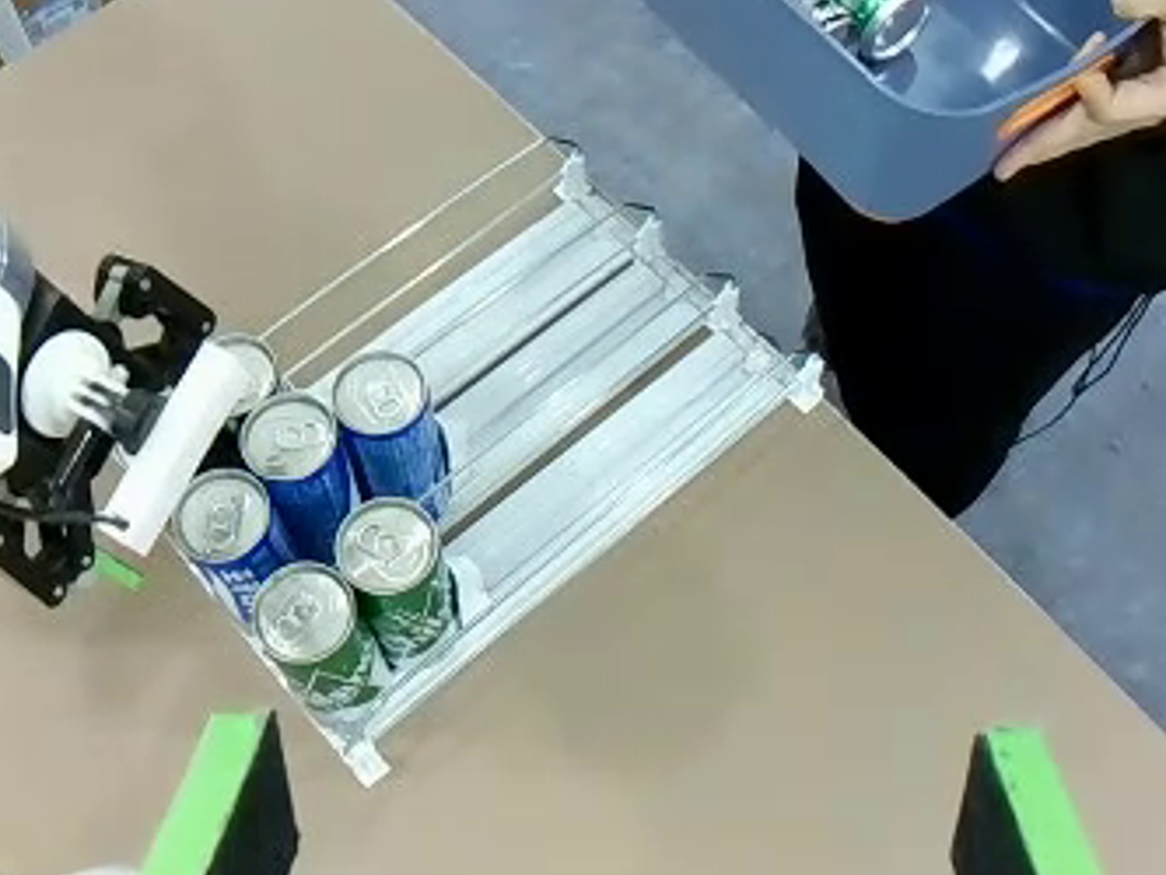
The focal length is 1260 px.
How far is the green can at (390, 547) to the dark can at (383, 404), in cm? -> 8.3cm
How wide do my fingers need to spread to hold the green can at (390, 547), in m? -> 0.045m
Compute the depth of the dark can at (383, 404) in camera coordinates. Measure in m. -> 0.656m
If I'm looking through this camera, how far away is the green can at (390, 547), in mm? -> 614mm
